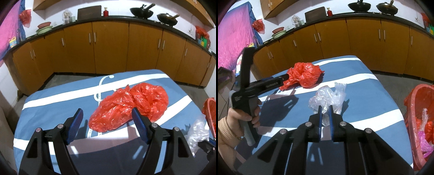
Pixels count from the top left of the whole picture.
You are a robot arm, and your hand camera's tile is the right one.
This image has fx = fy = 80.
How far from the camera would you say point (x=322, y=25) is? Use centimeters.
around 76.0 cm
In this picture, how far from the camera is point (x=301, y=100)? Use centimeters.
around 20.6 cm
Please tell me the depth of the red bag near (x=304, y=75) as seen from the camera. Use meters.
around 0.219 m
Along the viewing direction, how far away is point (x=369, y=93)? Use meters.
around 0.168 m
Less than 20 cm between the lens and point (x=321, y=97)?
yes
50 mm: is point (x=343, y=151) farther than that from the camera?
yes
